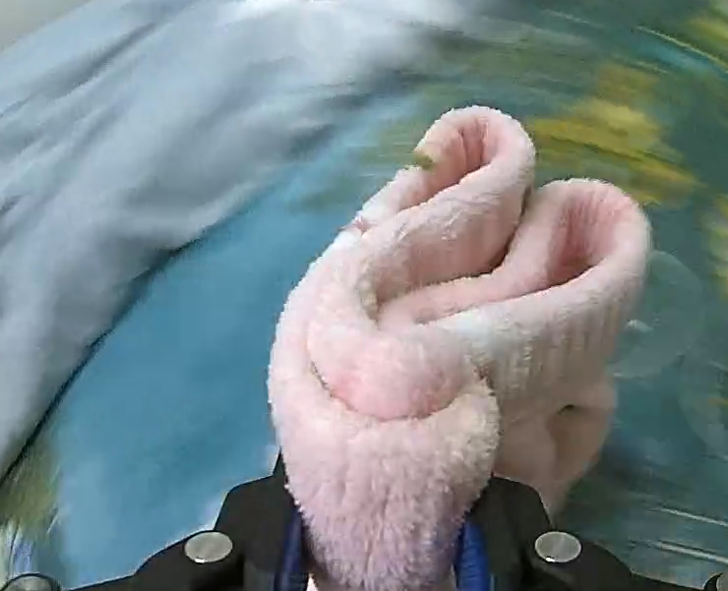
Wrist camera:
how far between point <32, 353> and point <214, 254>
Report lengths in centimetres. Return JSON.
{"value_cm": 26.3}
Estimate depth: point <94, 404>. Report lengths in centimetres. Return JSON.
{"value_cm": 61.6}
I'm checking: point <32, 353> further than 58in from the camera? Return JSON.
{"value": false}
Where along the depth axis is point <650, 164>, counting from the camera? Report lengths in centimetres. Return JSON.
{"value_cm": 34.6}
